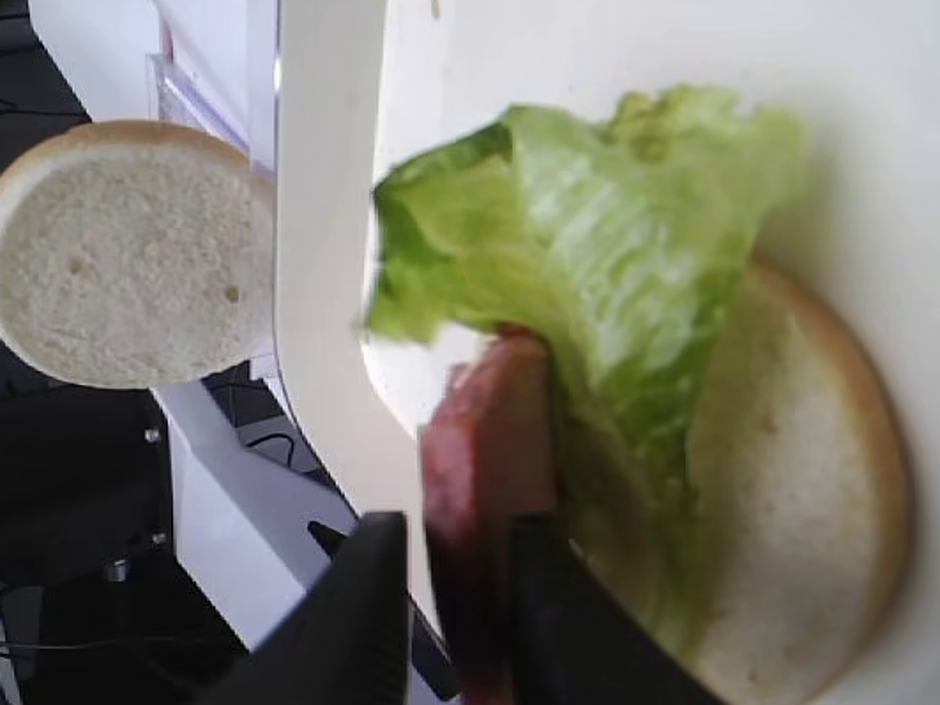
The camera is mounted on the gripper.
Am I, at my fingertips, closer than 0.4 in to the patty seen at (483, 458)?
No
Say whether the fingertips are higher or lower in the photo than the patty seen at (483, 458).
Lower
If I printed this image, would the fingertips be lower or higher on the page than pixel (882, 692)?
Higher
